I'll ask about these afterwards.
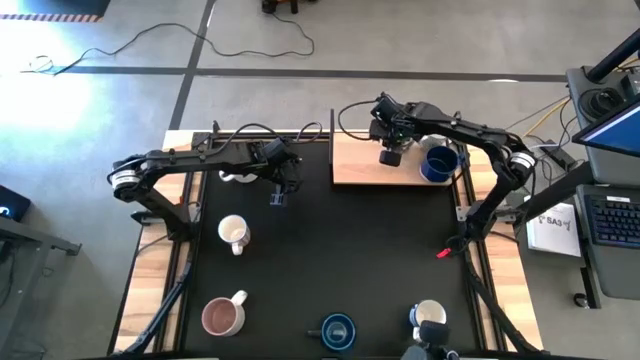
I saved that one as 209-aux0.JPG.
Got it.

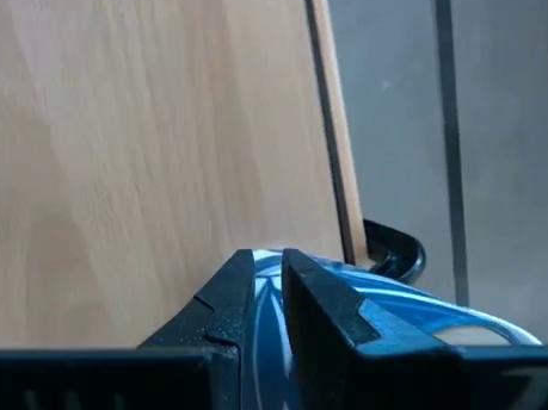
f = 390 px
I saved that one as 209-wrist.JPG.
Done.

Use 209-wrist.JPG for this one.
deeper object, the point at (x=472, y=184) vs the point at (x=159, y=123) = the point at (x=472, y=184)
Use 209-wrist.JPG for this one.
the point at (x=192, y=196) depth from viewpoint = 18.1 cm
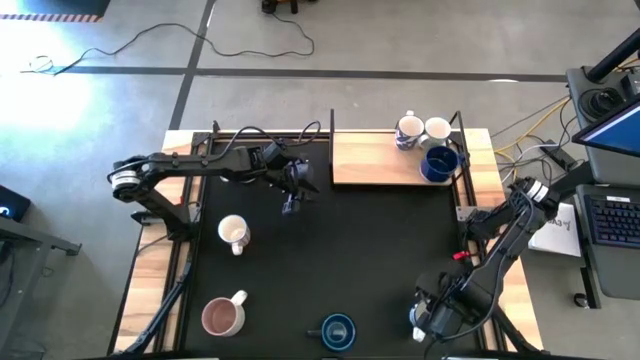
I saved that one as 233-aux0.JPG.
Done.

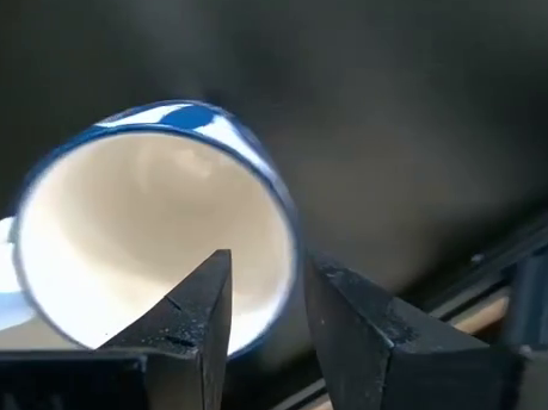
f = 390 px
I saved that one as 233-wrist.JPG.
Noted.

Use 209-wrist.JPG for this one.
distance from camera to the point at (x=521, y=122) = 161.7 cm
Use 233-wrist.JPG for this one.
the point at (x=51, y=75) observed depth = 19.0 cm
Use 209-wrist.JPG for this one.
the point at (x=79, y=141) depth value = 15.5 cm
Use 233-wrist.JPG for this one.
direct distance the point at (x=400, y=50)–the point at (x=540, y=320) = 14.9 cm
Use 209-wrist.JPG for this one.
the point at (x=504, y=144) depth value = 158.9 cm
